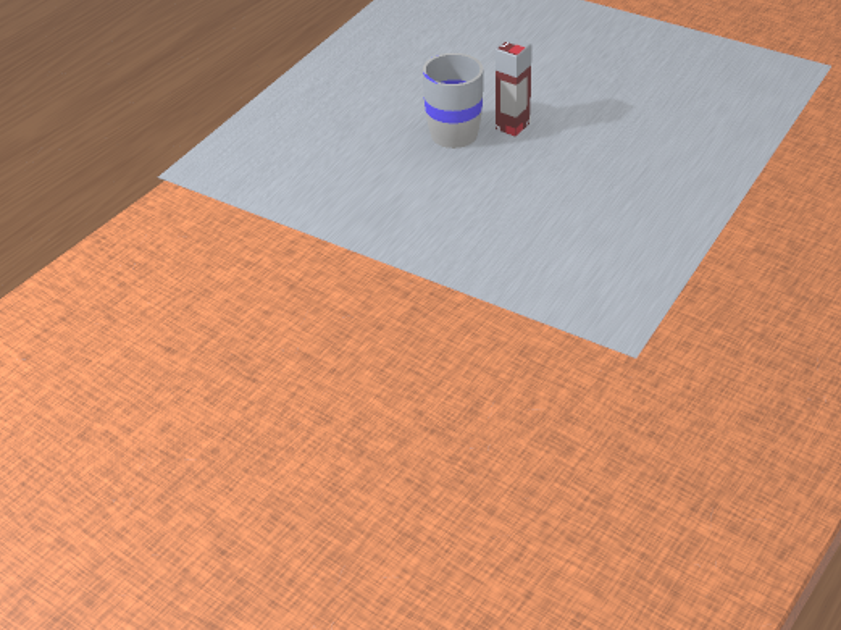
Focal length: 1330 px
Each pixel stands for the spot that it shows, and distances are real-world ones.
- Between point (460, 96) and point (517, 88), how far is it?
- 47 mm
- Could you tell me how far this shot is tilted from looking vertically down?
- 47 degrees
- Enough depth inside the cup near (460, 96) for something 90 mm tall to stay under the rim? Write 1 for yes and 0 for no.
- 0
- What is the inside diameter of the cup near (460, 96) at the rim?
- 41 mm
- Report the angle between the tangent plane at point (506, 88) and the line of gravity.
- 0 degrees
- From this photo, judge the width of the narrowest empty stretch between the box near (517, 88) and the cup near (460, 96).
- 10 mm
